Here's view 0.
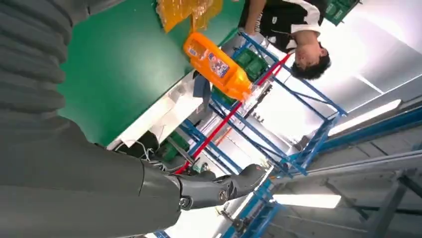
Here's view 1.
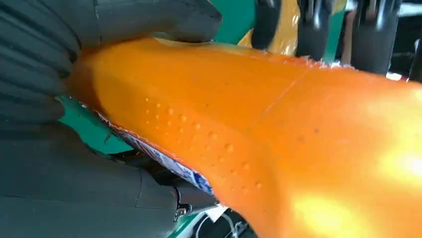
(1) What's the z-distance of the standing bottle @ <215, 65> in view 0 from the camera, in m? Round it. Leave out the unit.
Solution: 0.68
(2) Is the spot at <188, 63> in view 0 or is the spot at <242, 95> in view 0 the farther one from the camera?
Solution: spot at <188, 63> in view 0
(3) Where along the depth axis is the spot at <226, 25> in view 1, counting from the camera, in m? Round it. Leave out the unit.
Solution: 0.33
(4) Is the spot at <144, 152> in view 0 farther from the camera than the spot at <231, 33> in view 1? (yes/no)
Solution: yes
